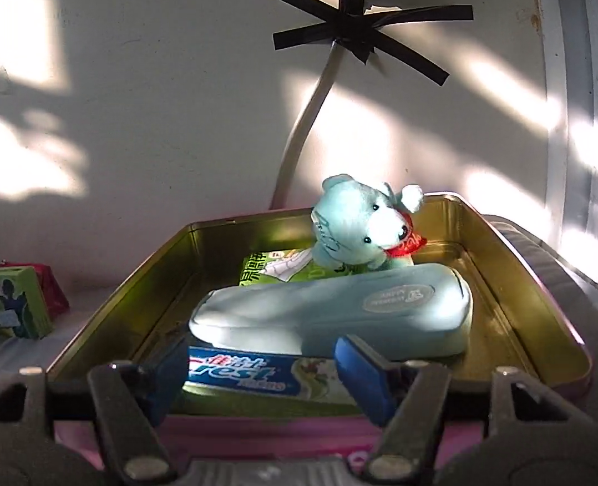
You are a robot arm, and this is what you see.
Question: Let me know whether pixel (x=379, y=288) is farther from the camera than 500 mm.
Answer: no

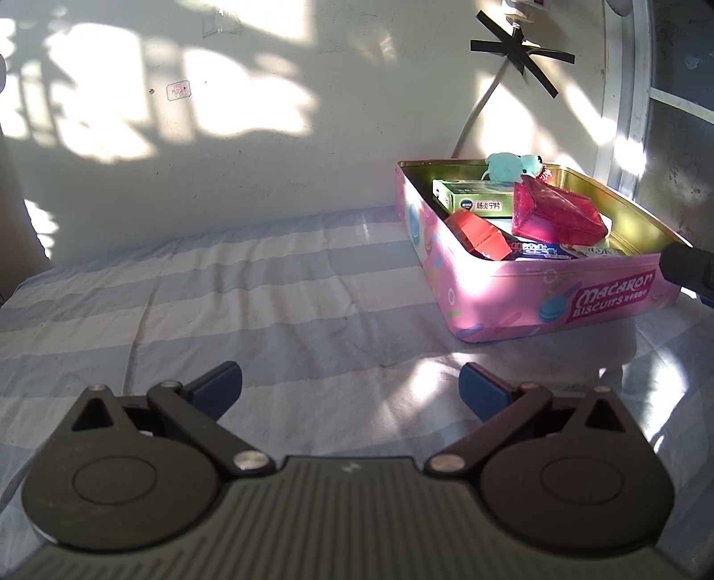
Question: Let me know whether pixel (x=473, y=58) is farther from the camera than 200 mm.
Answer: yes

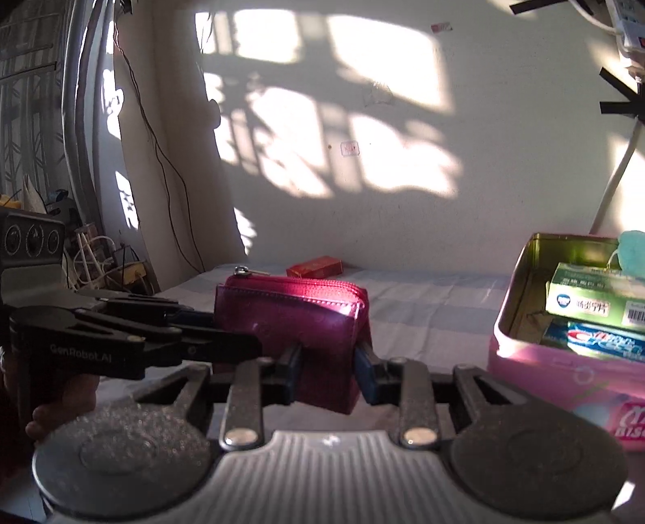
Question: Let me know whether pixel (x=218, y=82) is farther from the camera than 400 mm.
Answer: yes

